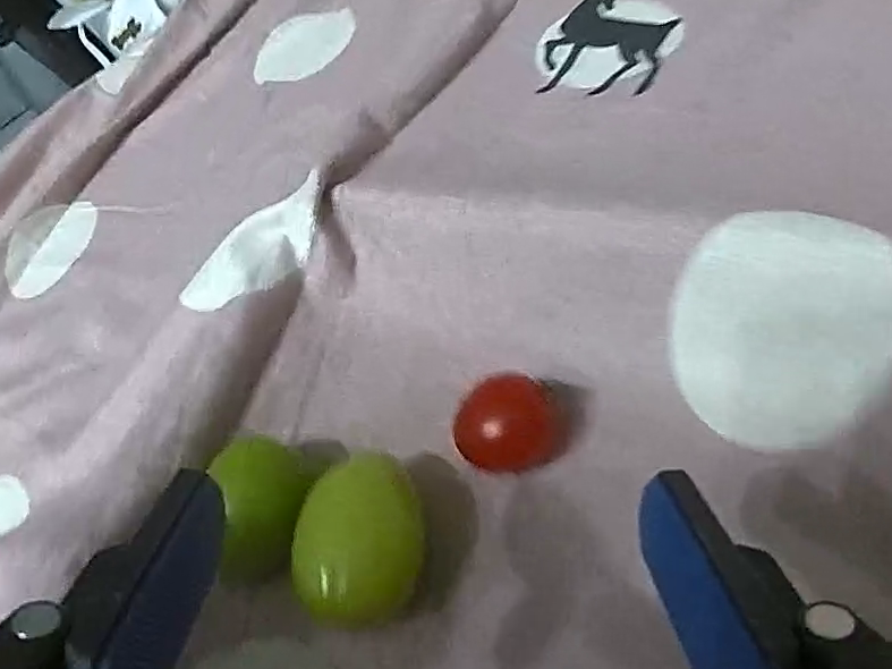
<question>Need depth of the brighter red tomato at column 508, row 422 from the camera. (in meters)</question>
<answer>0.183</answer>
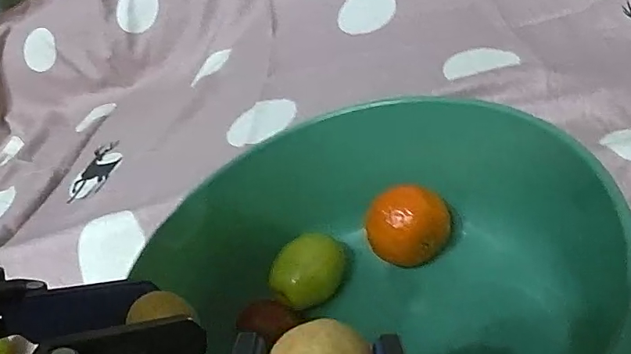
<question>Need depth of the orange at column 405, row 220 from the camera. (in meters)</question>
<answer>0.238</answer>
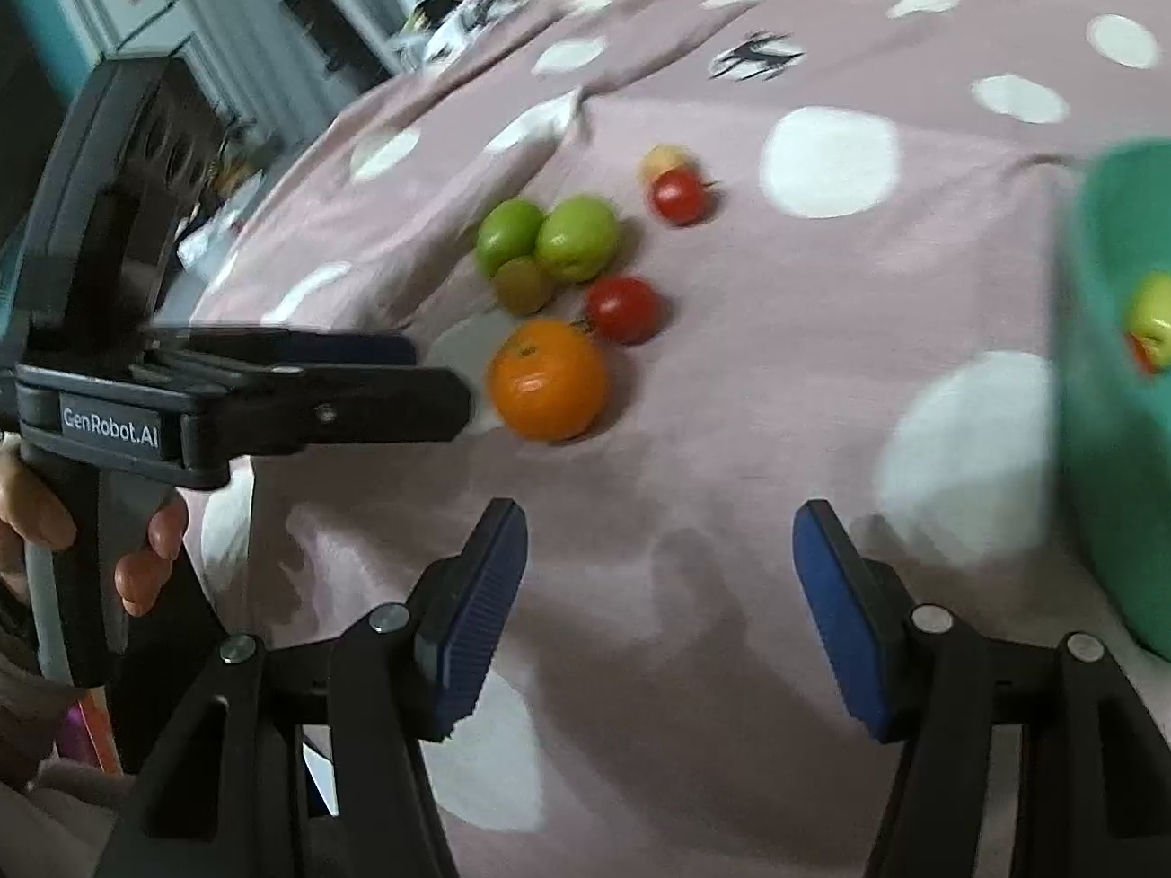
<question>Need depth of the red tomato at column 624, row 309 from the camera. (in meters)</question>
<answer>0.216</answer>
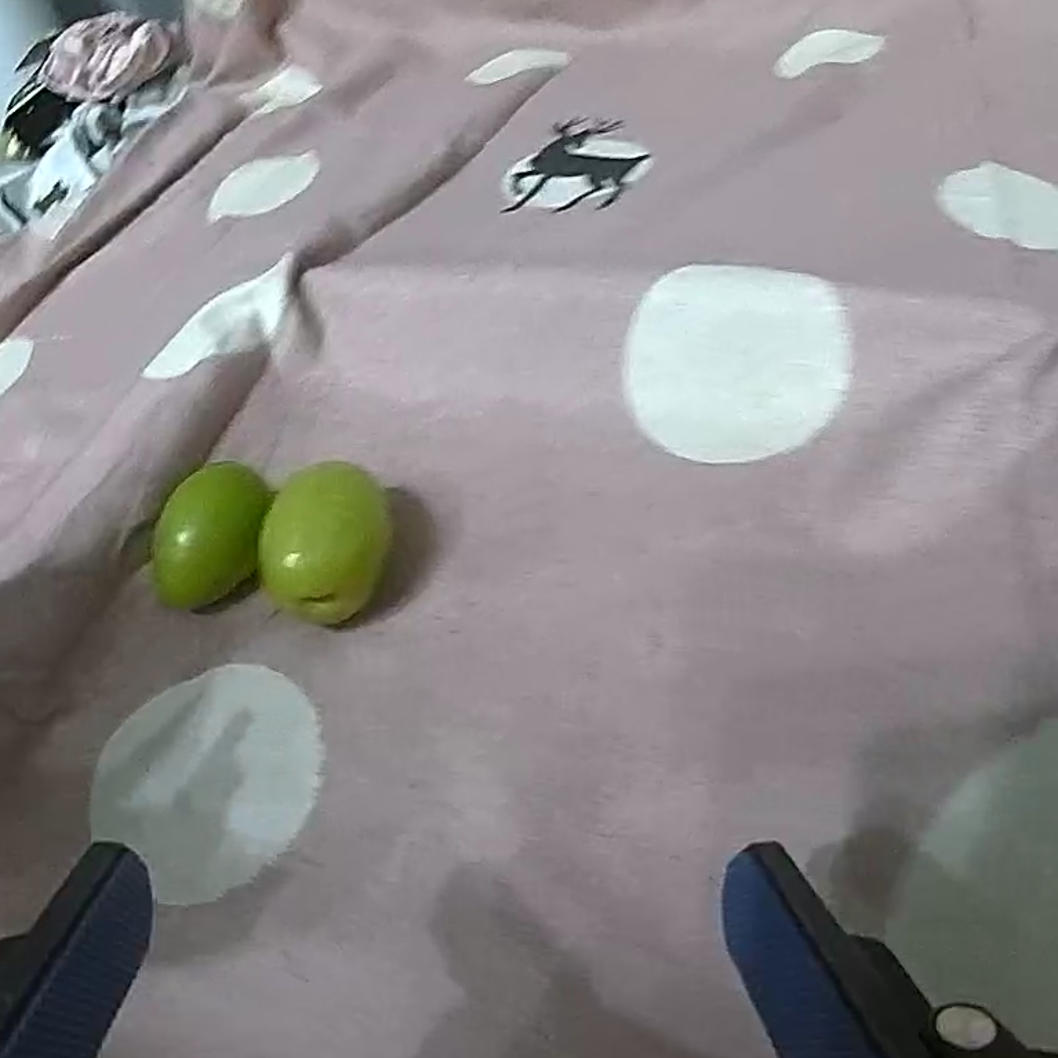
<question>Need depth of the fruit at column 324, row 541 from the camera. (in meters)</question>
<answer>0.214</answer>
